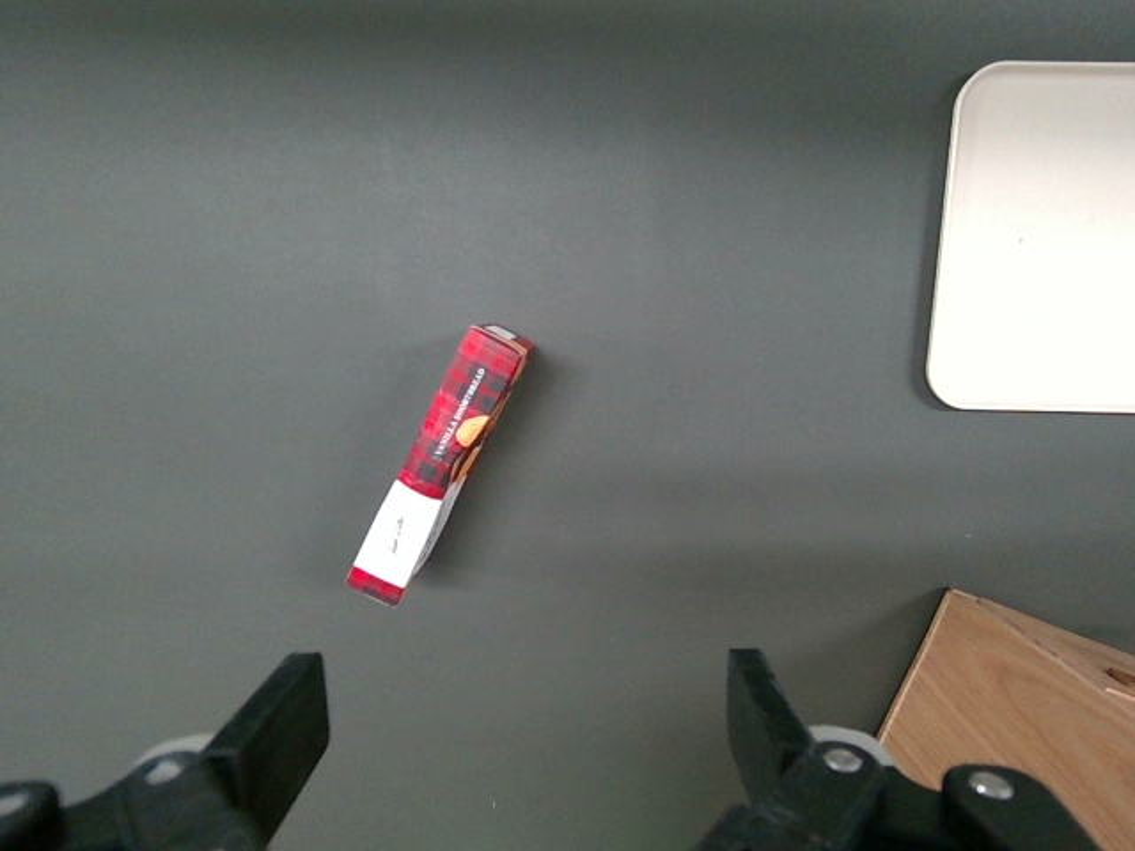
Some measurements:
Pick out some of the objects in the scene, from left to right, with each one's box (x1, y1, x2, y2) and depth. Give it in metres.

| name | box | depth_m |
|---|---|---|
| red and white box | [348, 324, 536, 606] | 0.468 |
| wooden block | [880, 590, 1135, 851] | 0.493 |
| white tray | [928, 62, 1135, 413] | 0.550 |

